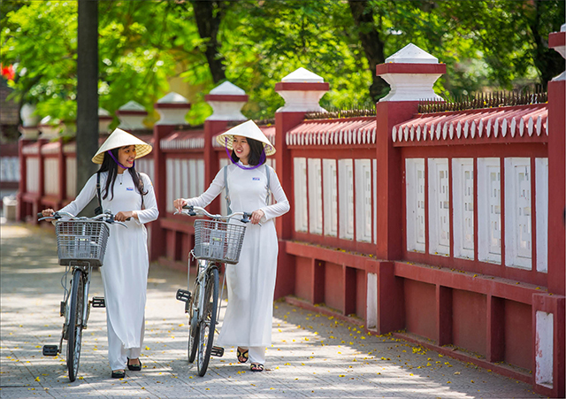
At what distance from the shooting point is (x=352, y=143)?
1845 centimetres

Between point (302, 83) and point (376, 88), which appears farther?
point (376, 88)

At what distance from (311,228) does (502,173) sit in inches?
290

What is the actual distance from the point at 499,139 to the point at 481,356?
186cm

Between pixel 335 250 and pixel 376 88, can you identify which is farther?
pixel 376 88

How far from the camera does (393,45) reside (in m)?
30.3

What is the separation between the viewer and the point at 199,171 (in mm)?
27281

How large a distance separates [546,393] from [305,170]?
9.37m

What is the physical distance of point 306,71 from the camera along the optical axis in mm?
21844

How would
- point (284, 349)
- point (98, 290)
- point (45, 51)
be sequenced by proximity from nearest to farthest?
point (284, 349)
point (98, 290)
point (45, 51)

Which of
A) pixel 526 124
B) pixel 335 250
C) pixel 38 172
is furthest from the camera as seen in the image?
pixel 38 172

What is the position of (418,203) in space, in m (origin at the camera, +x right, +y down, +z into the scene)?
(1.24, 0.04, 16.61)

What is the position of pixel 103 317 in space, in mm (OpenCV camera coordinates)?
(-1949, 1280, 19766)

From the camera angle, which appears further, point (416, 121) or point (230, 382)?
point (416, 121)

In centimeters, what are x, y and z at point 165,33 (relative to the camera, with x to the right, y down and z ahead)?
(-253, -359, 3922)

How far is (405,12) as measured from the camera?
2583cm

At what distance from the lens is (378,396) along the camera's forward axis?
12430 millimetres

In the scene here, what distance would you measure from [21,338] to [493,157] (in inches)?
217

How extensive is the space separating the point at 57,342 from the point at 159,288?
24.3 ft

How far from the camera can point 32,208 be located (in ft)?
165

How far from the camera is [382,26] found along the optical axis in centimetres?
2823

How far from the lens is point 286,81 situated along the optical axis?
21312 millimetres

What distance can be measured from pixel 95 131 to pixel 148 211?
1393cm
